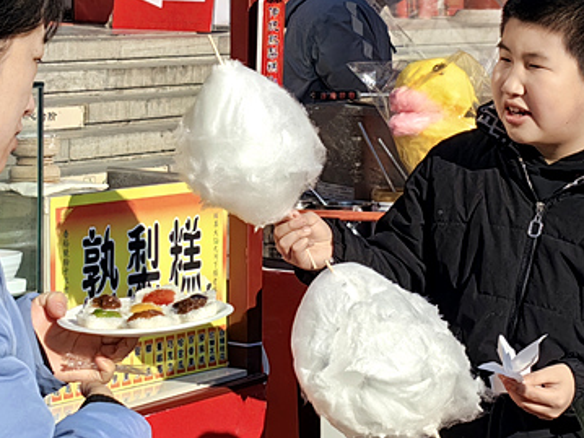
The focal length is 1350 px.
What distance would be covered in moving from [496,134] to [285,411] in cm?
142

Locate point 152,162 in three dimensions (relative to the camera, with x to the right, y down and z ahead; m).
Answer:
(-0.96, -0.39, 9.16)

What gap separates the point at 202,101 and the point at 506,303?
28.0 inches

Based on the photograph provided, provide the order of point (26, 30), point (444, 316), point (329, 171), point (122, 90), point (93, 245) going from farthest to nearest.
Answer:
point (122, 90), point (329, 171), point (93, 245), point (444, 316), point (26, 30)

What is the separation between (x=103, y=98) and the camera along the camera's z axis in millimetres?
9253

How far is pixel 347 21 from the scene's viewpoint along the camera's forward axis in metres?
5.30

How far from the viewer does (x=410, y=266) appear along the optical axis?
2749 mm

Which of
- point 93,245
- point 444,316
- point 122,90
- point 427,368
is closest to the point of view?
point 427,368

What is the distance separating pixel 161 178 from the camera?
3.70 m

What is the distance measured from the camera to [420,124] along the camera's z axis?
4.18m

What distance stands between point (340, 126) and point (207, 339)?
1.10 metres

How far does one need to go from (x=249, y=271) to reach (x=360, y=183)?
2.96ft

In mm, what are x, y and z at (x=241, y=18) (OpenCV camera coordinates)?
(-133, -529, 3538)

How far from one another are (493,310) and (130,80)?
284 inches

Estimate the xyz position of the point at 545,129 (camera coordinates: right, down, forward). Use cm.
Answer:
(48, -17, 257)

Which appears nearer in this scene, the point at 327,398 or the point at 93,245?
the point at 327,398

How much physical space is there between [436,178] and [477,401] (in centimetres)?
54

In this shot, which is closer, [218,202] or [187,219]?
[218,202]

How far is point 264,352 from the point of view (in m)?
3.82

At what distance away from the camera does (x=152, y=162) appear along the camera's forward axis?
30.1 ft

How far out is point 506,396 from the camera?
102 inches

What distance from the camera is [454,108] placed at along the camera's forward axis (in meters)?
4.21

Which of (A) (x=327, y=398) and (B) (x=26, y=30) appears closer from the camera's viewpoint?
(B) (x=26, y=30)
